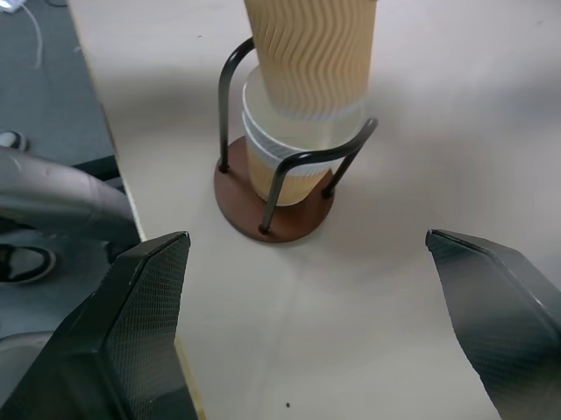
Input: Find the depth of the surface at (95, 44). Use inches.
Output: about 13.4in
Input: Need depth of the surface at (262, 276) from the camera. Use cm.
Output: about 27.9cm
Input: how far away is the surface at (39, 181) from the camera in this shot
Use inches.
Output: about 16.8in
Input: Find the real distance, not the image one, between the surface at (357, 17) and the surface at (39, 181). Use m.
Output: about 0.444m
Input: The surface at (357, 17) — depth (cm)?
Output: about 12.8cm
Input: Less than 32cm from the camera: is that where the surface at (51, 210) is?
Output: no
